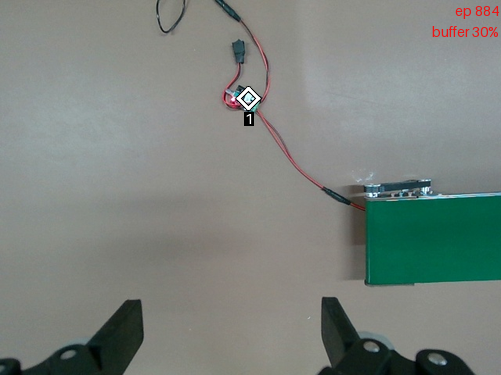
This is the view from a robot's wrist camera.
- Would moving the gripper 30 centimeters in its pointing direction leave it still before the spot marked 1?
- Yes
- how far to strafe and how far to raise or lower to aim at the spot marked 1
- 0.2 centimeters to the right and 19.4 centimeters up.
